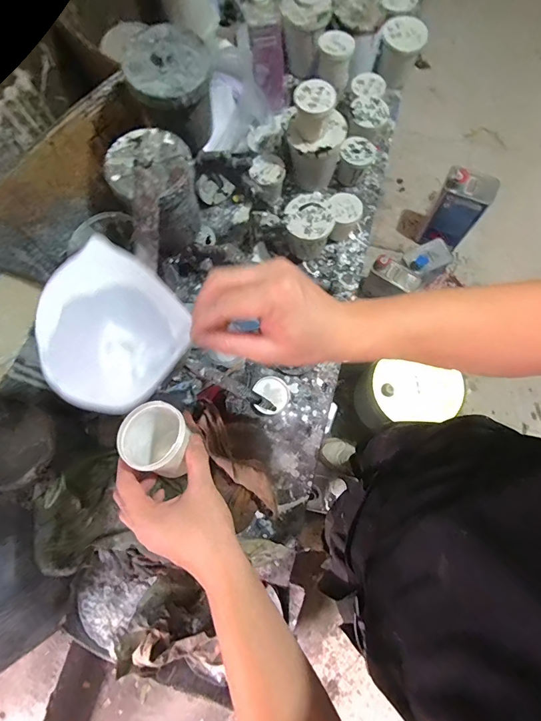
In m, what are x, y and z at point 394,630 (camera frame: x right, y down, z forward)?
(0.111, 0.243, 0.341)

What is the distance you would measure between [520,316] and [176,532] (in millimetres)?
350

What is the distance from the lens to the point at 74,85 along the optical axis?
1.967ft

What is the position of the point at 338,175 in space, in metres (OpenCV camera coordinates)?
(0.143, -0.387, 0.797)

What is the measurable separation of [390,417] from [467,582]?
804mm

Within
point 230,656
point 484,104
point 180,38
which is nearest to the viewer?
point 230,656

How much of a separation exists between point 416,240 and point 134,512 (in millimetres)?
1352

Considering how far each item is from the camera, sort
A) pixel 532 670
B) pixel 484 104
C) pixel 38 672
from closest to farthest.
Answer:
pixel 532 670 < pixel 38 672 < pixel 484 104

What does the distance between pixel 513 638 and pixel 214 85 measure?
872 mm

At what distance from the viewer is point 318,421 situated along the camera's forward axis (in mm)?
698

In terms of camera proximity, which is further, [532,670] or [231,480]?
[231,480]

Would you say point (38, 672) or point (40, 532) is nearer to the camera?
point (40, 532)

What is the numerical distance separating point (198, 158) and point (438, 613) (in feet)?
2.138

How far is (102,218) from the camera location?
2.124ft

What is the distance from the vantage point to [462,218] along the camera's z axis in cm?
122.7

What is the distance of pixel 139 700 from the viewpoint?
1.177 meters

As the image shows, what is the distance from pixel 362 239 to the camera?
0.774 meters

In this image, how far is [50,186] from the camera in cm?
55.3

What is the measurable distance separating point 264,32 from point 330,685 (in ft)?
5.375

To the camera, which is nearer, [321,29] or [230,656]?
[230,656]

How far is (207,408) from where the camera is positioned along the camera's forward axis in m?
0.665

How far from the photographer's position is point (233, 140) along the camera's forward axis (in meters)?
0.780

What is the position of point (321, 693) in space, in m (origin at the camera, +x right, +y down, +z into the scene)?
(0.043, 0.278, 0.318)
